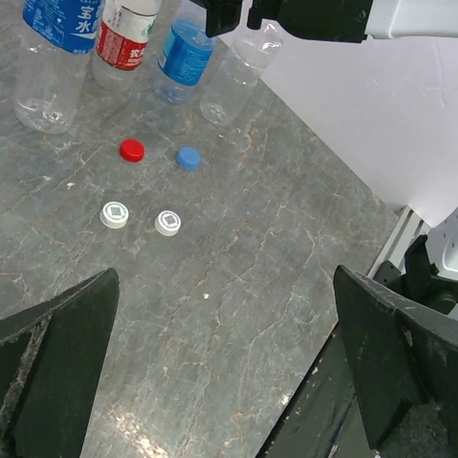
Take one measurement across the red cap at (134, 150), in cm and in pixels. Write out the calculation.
Physical size: about 3.3 cm
Opposite edges: (119, 150), (144, 150)
Apparent size = 144 - 119 = 25 px
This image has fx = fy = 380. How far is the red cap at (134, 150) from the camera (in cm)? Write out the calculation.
Depth = focal length * physical size / apparent size = 380 * 3.3 / 25 = 50.2 cm
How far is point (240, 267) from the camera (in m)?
0.487
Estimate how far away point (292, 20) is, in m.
0.232
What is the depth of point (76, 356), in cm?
10.9
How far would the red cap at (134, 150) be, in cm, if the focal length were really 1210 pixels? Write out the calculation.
Depth = focal length * physical size / apparent size = 1210 * 3.3 / 25 = 159.7 cm
